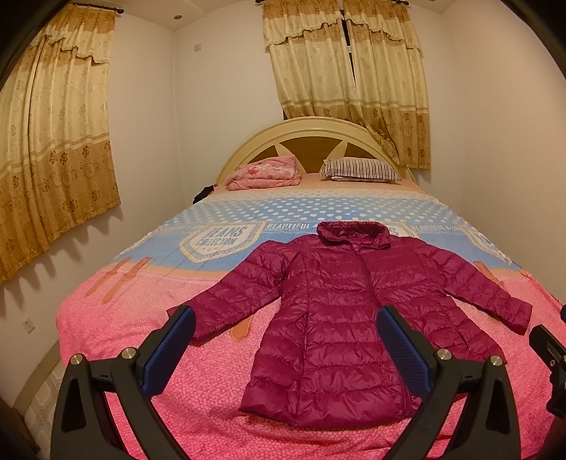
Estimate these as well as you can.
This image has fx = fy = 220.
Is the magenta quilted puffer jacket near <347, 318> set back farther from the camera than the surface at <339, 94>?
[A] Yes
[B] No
B

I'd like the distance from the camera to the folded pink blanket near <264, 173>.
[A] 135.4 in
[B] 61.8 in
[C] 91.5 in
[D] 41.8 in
B

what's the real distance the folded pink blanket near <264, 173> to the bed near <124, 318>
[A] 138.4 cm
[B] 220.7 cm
A

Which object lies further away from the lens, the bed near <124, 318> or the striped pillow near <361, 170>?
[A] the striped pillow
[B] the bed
A

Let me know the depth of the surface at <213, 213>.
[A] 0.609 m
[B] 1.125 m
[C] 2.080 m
B

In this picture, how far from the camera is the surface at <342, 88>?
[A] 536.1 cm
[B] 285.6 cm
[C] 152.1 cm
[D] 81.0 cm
C

